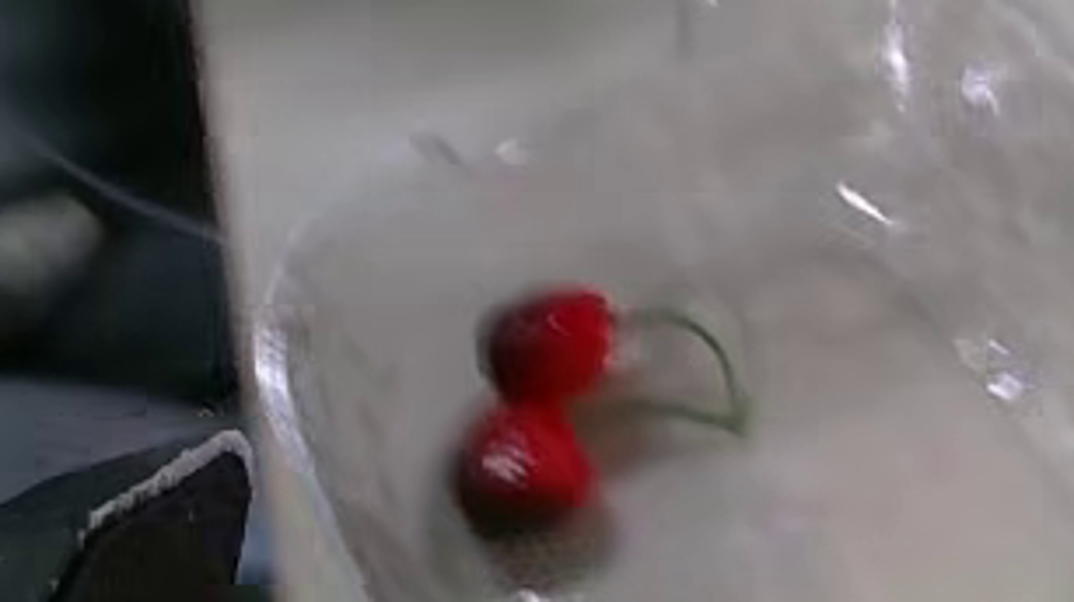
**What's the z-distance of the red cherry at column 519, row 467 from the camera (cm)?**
29.5 cm

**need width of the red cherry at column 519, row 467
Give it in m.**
0.029 m

